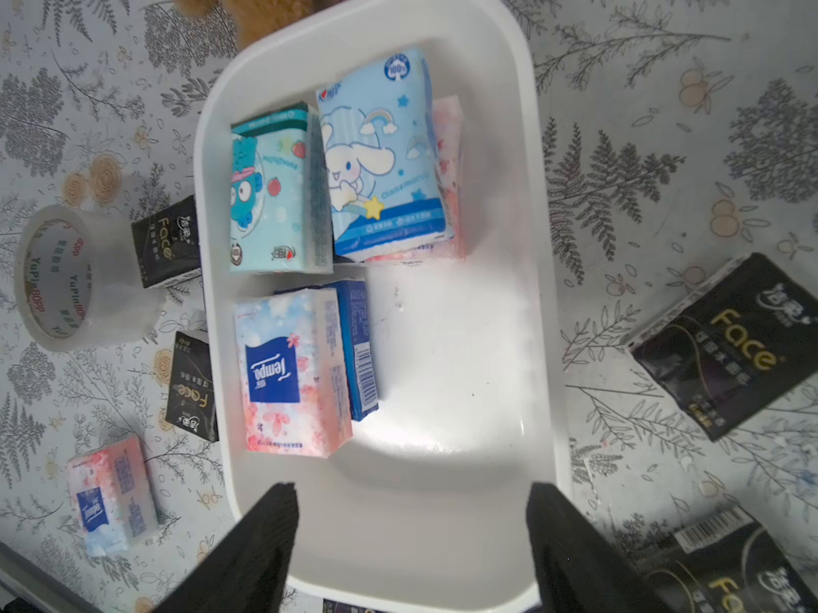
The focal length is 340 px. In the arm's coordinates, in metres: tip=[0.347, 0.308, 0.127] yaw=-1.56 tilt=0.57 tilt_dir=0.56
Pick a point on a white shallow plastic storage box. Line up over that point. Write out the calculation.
White shallow plastic storage box: at (411, 531)
Going straight down, the gripper lands at: (473, 405)
Error right in the image ≈ -0.031 m
Error up in the image ≈ -0.063 m
Image right, in the arm's axes = (cos(yaw), sin(yaw)) = (cos(-1.56), sin(-1.56)) = (0.011, -1.000)
Image up, in the arm's axes = (-sin(yaw), cos(yaw)) = (1.000, 0.011)
Move = error right × image right + error up × image up = -0.031 × (0.011, -1.000) + (-0.063) × (1.000, 0.011) = (-0.063, 0.030) m
Target = tip + move = (0.347, 0.308) + (-0.063, 0.030) = (0.284, 0.338) m
Length of the move = √((-0.063)² + 0.030²) = 0.070 m
Lined up already (within 0.02 m)? 0.070 ≥ 0.02, so no
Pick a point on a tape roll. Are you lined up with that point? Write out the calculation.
Tape roll: at (64, 284)
Going straight down, the gripper lands at: (473, 405)
Error right in the image ≈ -0.328 m
Error up in the image ≈ 0.070 m
Image right, in the arm's axes = (cos(yaw), sin(yaw)) = (cos(-1.56), sin(-1.56)) = (0.011, -1.000)
Image up, in the arm's axes = (-sin(yaw), cos(yaw)) = (1.000, 0.011)
Move = error right × image right + error up × image up = -0.328 × (0.011, -1.000) + 0.070 × (1.000, 0.011) = (0.066, 0.329) m
Target = tip + move = (0.347, 0.308) + (0.066, 0.329) = (0.413, 0.637) m
Length of the move = √(0.066² + 0.329²) = 0.336 m
Lined up (within 0.02 m)? 0.336 ≥ 0.02, so no
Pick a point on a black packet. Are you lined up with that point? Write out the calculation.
Black packet: at (742, 341)
Going straight down, the gripper lands at: (473, 405)
Error right in the image ≈ 0.113 m
Error up in the image ≈ 0.039 m
Image right, in the arm's axes = (cos(yaw), sin(yaw)) = (cos(-1.56), sin(-1.56)) = (0.011, -1.000)
Image up, in the arm's axes = (-sin(yaw), cos(yaw)) = (1.000, 0.011)
Move = error right × image right + error up × image up = 0.113 × (0.011, -1.000) + 0.039 × (1.000, 0.011) = (0.040, -0.113) m
Target = tip + move = (0.347, 0.308) + (0.040, -0.113) = (0.387, 0.195) m
Length of the move = √(0.040² + (-0.113)²) = 0.120 m
Lined up (within 0.02 m)? 0.120 ≥ 0.02, so no
